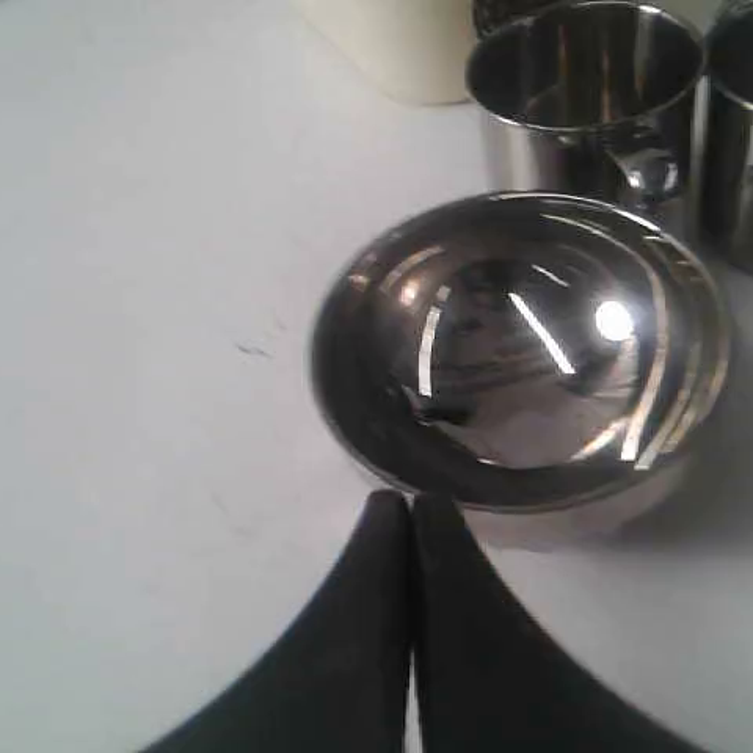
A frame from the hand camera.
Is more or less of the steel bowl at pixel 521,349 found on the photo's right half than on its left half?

more

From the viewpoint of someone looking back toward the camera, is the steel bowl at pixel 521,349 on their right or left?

left

